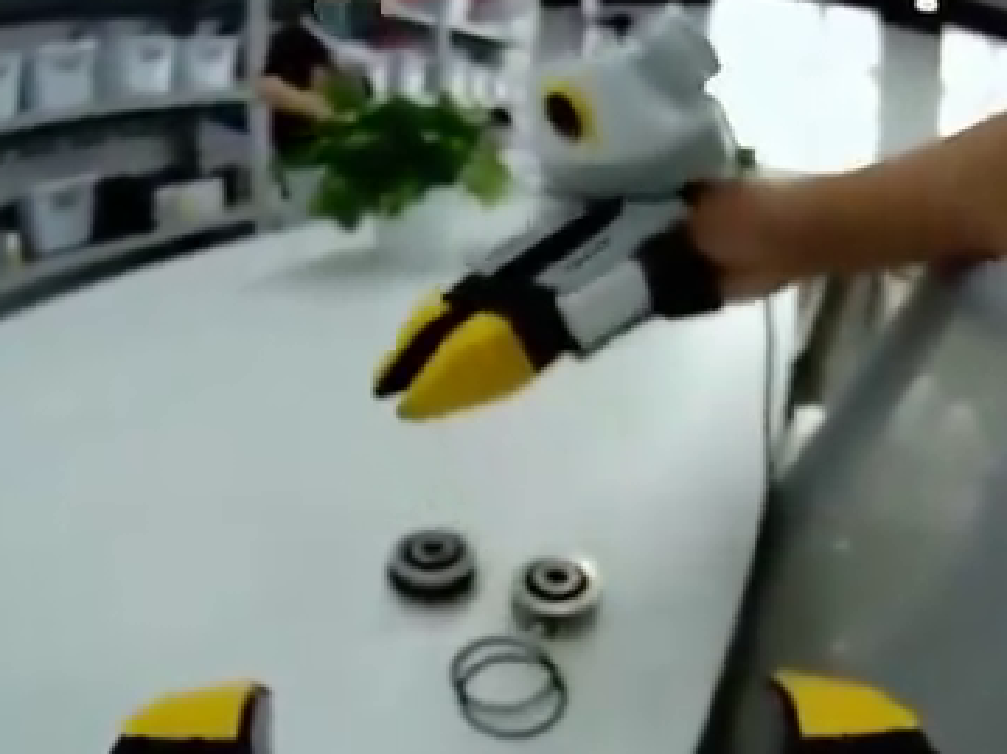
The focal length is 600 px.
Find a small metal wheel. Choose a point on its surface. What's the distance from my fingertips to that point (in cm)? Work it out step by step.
Where the fingertips would meet: at (522, 692), depth ≈ 11.6 cm
Small metal wheel: at (433, 570), depth ≈ 27.5 cm
Ahead = object depth - fingertip depth = 27.5 - 11.6 = 15.9 cm
Right of the fingertips ≈ -3.8 cm
Down from the fingertips ≈ 1.6 cm
Straight-line distance = √(ahead² + right² + down²) = √(15.9² + (-3.8)² + 1.6²) = 16.4 cm
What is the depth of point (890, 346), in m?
0.31
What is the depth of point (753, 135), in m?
4.42
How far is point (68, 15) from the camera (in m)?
1.57
